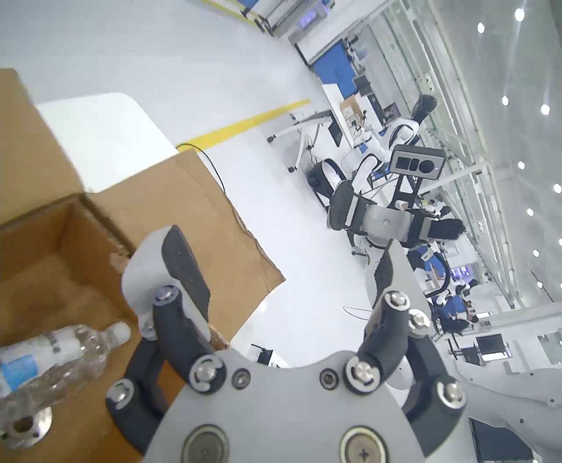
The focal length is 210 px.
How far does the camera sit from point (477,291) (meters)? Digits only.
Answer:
5.428
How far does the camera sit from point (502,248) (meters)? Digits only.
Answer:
4.978
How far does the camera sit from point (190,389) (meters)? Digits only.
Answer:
0.057
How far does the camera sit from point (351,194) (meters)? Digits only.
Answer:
0.260
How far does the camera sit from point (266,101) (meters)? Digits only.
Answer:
2.561
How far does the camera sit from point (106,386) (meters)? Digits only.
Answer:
0.262
